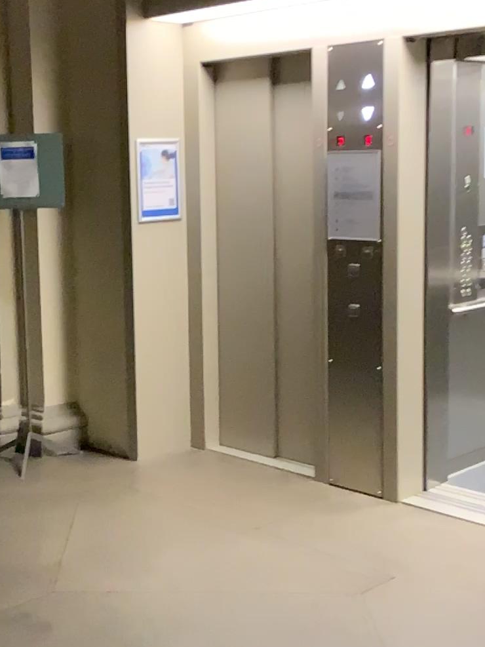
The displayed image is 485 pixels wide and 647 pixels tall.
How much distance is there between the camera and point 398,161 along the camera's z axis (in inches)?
196

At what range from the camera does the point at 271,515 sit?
4.94 meters

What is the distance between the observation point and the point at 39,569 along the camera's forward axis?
4214 millimetres

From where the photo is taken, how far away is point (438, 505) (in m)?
5.04
